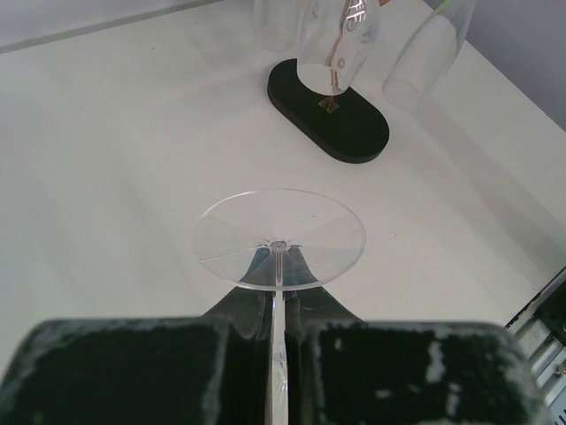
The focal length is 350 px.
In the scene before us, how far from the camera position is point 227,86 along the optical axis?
546 mm

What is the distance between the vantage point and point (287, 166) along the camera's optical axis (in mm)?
497

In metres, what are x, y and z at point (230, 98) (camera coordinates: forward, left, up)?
(0.536, 0.086, 0.178)

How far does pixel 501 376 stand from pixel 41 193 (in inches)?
19.86

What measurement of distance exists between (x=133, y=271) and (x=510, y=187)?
0.576m

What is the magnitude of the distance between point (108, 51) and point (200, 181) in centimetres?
27.8

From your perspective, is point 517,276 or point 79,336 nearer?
point 79,336

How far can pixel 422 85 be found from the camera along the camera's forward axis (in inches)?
14.72

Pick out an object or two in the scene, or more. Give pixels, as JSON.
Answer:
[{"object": "clear wine glass", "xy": [279, 239]}]

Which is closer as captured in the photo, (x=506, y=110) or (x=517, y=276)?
(x=517, y=276)

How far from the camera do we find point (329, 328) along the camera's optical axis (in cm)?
3.4

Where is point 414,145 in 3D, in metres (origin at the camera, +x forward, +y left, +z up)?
(0.557, -0.209, 0.110)

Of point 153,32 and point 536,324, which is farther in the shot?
point 153,32

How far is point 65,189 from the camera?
42.6 centimetres

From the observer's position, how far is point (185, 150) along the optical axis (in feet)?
1.577

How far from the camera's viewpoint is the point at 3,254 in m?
0.381

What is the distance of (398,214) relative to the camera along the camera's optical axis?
0.493 metres

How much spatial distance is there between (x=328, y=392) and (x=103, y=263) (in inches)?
16.73
